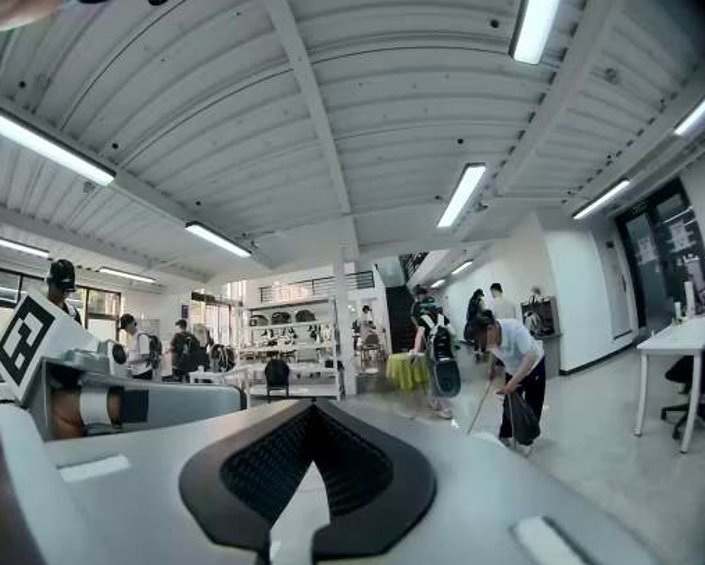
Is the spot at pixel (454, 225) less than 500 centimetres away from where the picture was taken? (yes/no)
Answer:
yes
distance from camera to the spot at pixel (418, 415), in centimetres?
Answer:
247.4 centimetres
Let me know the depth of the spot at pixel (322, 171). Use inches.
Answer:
82.8 inches
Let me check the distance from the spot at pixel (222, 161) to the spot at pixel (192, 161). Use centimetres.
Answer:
29.8 centimetres
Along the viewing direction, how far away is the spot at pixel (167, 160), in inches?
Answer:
53.4 inches
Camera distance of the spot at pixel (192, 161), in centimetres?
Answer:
149.1 centimetres
